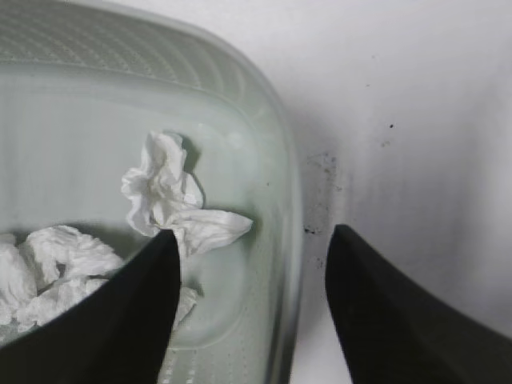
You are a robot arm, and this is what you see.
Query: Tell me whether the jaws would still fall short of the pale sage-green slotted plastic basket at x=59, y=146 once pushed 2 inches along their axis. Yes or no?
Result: Yes
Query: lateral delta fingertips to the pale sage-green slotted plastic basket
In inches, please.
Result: left: 3.5
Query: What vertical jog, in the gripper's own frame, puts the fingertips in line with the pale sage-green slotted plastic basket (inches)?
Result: up: 0.4
